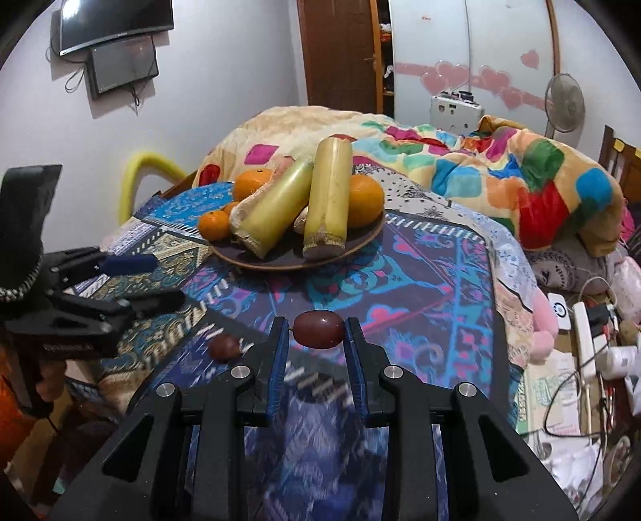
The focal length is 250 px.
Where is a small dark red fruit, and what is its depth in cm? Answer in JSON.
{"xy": [319, 328], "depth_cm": 11.3}
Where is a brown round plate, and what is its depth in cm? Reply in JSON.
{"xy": [285, 257], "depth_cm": 22.6}
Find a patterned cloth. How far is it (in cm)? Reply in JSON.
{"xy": [490, 174], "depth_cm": 45.0}
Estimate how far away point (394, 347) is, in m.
0.156
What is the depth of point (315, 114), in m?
0.810
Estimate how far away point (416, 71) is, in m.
1.342
